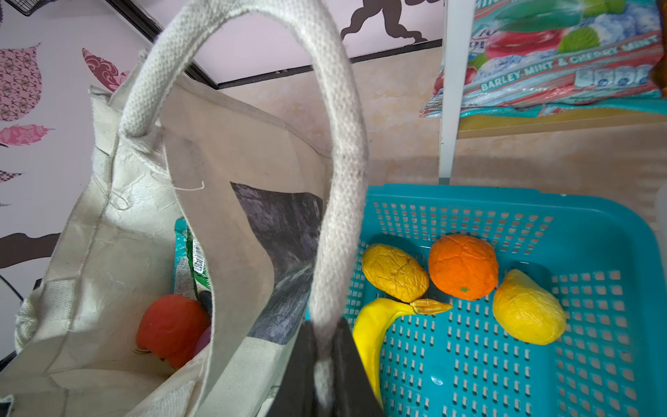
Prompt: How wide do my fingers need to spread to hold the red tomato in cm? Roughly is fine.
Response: 7

